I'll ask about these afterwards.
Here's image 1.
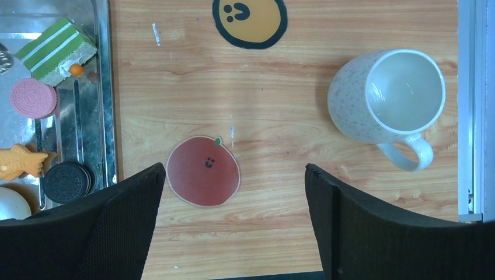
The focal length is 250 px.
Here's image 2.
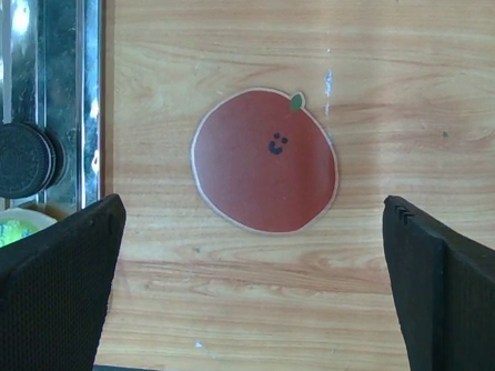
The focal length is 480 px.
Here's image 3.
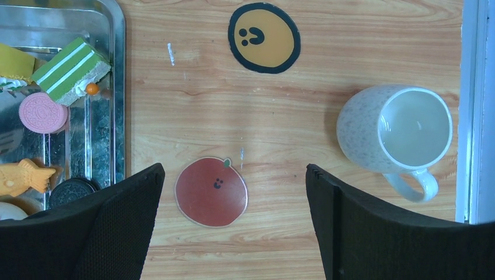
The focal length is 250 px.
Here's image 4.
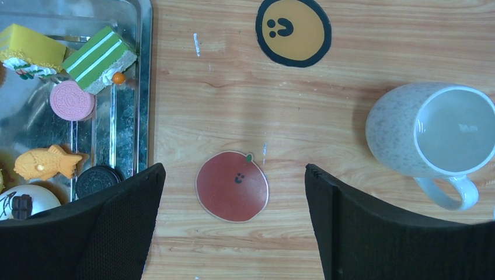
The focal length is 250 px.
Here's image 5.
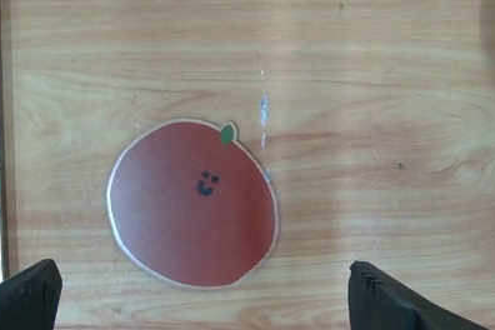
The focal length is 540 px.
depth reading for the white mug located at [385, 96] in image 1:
29.5 centimetres
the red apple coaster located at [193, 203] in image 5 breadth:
8.3 centimetres
